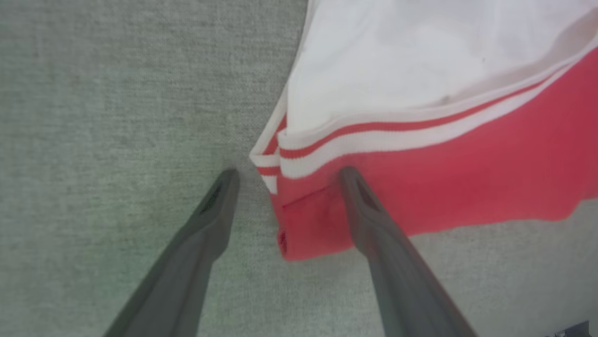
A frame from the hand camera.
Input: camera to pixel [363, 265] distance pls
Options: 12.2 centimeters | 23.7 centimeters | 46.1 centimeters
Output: 12.2 centimeters
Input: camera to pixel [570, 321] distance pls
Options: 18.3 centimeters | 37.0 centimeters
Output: 18.3 centimeters
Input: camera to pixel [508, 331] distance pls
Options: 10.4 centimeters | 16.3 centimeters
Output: 16.3 centimeters
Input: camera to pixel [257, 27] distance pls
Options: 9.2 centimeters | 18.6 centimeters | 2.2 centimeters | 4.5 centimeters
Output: 9.2 centimeters
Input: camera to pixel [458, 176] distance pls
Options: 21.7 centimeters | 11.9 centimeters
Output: 11.9 centimeters
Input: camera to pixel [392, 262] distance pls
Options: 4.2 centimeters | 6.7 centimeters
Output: 6.7 centimeters
